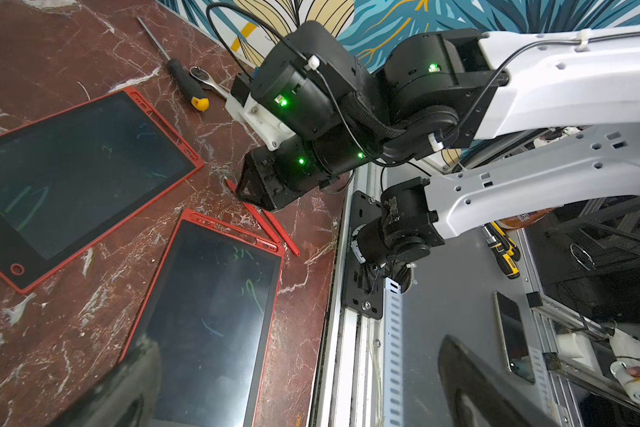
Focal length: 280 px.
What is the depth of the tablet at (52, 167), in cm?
29.7
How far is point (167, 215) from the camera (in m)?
0.344
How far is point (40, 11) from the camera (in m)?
0.377
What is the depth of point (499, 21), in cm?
47.1
